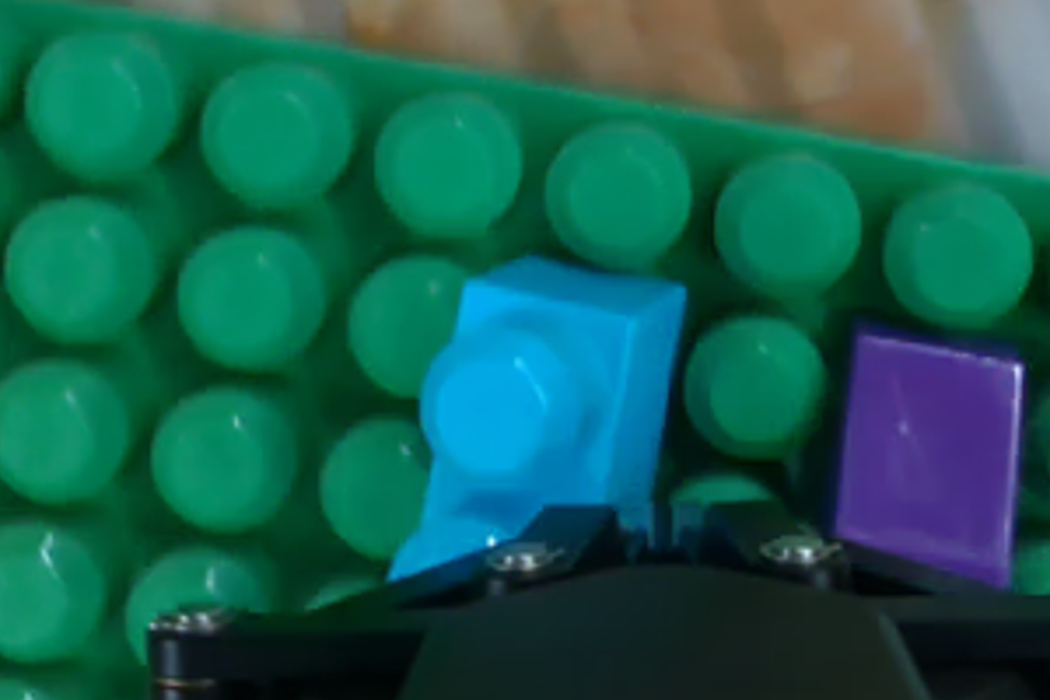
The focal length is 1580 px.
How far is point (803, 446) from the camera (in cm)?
27.3
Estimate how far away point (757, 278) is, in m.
0.270
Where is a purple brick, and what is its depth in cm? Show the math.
Location: (939, 397)
Edge pixels: (845, 447), (1016, 466)
Size in pixels = √((1016 − 845)² + (466 − 447)²) = 172 px
Physical size ≈ 2.7 cm
Depth = focal length × physical size / size in pixels = 1580 × 2.7 / 172 = 24.8 cm
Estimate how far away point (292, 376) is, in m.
0.282
